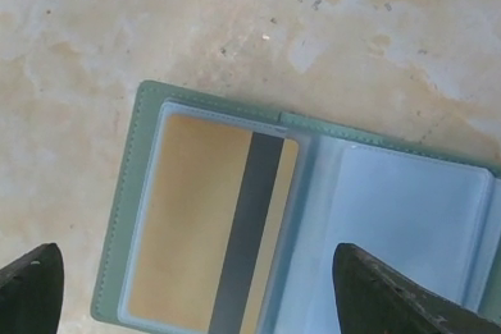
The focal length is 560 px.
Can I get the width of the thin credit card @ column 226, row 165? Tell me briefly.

Looks like 5.4cm.

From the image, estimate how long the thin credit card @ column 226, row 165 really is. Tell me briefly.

Roughly 8.5cm.

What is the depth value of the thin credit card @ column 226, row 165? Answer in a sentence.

It's roughly 22.1cm from the lens.

